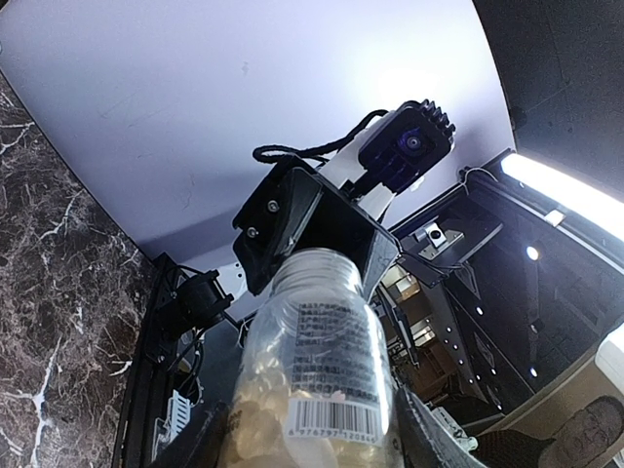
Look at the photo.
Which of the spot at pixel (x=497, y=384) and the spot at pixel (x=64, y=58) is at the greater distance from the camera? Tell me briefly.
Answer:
The spot at pixel (x=497, y=384) lies farther out.
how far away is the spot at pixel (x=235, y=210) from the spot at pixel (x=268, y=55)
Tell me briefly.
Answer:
Around 33.8 cm.
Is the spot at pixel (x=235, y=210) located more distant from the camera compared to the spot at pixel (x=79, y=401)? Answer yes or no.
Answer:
Yes
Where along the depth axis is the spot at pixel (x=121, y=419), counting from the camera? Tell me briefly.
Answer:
Approximately 34.8 cm.
